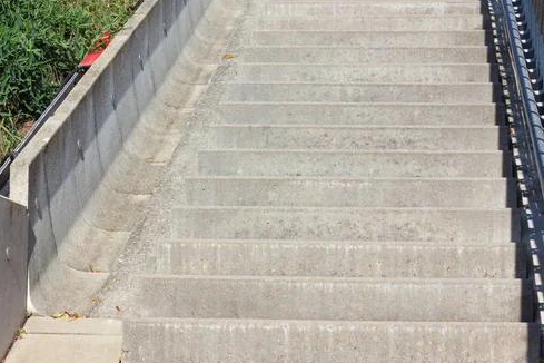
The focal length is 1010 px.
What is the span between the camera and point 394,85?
7.49 m

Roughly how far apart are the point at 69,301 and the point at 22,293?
0.38m

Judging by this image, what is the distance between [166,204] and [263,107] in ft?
3.62

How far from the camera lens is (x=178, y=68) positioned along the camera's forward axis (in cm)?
891

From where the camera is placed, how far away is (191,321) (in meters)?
5.02

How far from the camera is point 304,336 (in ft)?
16.2

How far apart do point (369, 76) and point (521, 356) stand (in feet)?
11.8

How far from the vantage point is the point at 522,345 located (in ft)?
15.7

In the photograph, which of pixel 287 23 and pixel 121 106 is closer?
pixel 121 106

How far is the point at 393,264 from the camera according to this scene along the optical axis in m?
5.50

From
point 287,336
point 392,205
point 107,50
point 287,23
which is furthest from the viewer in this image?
point 287,23

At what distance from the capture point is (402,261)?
18.0 feet

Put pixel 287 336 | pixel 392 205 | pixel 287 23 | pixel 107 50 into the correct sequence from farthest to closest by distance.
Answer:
pixel 287 23
pixel 107 50
pixel 392 205
pixel 287 336

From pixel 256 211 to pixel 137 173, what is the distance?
1.63 m

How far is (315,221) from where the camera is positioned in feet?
19.4

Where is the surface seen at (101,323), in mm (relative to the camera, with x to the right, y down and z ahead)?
(-926, 772, 5493)

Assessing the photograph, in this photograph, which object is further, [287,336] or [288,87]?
[288,87]

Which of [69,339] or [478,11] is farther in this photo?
[478,11]

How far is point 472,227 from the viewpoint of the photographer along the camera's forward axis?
576 cm

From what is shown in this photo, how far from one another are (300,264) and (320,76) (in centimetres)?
280

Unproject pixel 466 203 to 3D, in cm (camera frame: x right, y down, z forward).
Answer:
(117, 13, 611)

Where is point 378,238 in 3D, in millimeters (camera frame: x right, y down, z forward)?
(614, 329, 5845)

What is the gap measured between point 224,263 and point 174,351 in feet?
2.53
